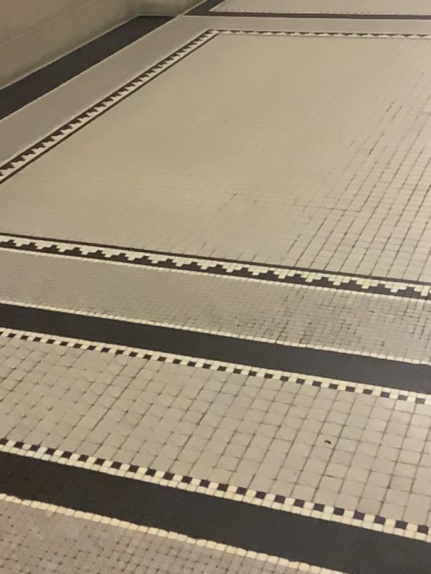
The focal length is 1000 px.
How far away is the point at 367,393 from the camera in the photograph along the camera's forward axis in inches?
91.2

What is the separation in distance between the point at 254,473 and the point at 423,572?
0.42m

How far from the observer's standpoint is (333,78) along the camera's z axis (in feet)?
15.0

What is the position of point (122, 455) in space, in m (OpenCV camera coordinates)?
(-0.20, 0.36, 2.17)

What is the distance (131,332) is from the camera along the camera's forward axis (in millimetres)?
2633

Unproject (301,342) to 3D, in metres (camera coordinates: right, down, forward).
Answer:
(0.22, 0.14, 2.54)

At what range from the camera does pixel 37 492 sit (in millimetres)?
2065

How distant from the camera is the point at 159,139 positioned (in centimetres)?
397

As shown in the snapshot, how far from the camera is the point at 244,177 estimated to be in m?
3.56

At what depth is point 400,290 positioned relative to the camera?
8.98 feet

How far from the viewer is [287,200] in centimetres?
335

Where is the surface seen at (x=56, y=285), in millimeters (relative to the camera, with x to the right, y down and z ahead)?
(-463, -5, 2902)

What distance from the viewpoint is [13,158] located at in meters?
3.88
